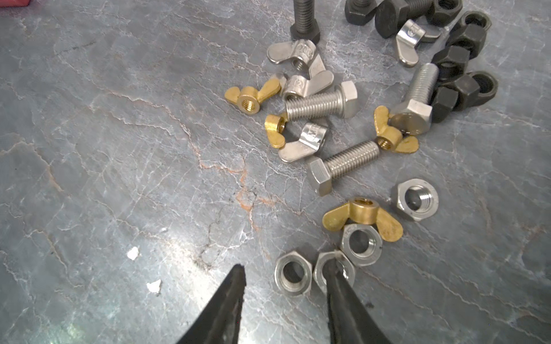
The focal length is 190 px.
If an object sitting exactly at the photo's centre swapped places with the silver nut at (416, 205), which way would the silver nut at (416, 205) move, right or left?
Left.

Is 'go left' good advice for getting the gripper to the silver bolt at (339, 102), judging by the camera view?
No.

